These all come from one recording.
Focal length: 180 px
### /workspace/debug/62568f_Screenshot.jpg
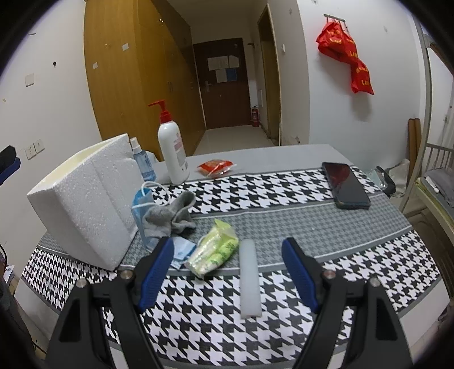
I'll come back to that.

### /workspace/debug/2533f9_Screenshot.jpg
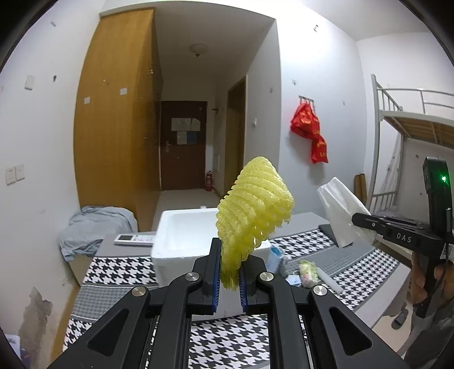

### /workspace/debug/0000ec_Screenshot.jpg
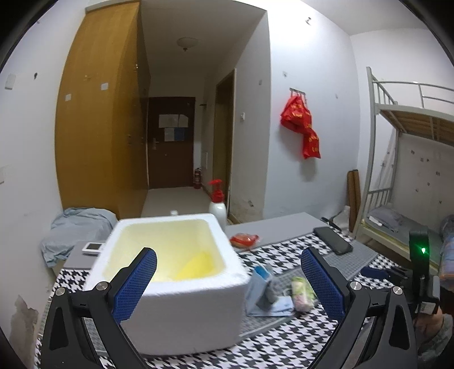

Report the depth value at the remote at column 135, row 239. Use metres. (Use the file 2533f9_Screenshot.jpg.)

0.500 m

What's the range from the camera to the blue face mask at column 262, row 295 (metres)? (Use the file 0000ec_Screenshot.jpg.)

0.266 m

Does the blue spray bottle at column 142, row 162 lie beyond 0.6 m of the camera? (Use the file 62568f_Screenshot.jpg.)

No

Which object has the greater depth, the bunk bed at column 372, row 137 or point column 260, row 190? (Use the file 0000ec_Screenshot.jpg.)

Point column 260, row 190

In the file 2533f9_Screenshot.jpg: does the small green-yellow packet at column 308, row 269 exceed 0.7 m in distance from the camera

No

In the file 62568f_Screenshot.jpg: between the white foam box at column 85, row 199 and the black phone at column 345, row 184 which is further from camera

The black phone

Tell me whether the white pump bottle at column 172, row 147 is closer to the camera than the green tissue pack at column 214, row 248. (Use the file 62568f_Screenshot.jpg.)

No

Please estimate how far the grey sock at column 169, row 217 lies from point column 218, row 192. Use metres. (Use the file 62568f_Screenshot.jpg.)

0.145 m

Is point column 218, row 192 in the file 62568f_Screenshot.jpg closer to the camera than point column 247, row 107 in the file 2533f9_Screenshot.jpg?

Yes

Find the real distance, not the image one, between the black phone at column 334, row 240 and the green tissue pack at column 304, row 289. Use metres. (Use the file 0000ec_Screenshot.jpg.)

0.292 m

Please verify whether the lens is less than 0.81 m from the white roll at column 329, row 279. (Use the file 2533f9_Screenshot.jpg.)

Yes

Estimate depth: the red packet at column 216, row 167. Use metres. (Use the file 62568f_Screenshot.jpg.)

0.396 m

